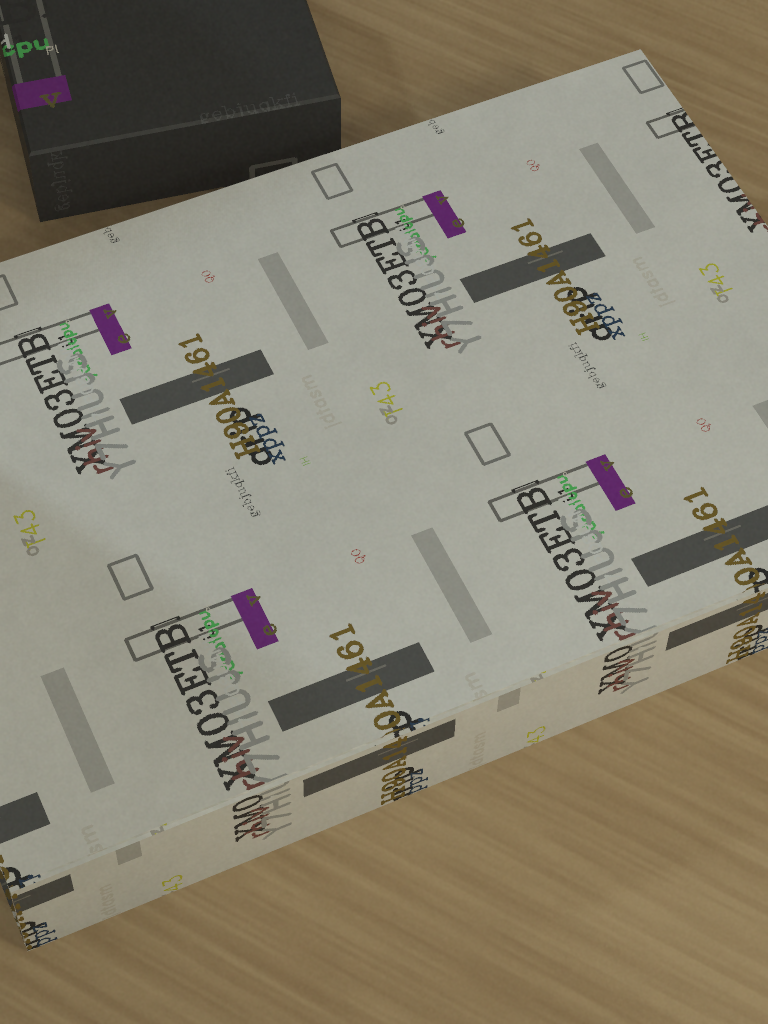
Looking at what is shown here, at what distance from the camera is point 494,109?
609mm

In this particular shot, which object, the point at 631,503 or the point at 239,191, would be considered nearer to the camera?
the point at 631,503

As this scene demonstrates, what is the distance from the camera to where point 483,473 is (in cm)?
54.5

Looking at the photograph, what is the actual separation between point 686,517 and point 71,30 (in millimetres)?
223

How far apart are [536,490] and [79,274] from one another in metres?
0.128

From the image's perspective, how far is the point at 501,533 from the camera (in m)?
0.535

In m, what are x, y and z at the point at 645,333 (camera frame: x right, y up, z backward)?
(0.064, 0.044, -0.568)

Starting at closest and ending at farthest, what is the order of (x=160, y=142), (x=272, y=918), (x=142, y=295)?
(x=272, y=918)
(x=142, y=295)
(x=160, y=142)

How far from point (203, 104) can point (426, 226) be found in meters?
0.074

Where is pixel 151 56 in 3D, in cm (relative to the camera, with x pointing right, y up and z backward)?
(-6.3, 12.3, -62.4)

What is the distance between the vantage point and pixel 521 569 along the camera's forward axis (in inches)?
20.87

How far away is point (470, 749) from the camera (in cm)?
52.8

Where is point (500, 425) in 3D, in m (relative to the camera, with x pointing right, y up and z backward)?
(0.028, 0.021, -0.553)

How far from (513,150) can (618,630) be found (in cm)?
14.6

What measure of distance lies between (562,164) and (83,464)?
0.495ft

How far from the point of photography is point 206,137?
61.7 centimetres

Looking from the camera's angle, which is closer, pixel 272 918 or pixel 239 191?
pixel 272 918

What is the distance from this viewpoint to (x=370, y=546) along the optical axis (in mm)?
533

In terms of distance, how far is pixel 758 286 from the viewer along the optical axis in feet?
1.894

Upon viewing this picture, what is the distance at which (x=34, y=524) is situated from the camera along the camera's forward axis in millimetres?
535

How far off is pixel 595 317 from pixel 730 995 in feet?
0.551

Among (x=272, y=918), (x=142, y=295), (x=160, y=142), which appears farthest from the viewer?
(x=160, y=142)

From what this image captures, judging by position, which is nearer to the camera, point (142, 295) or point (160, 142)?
point (142, 295)
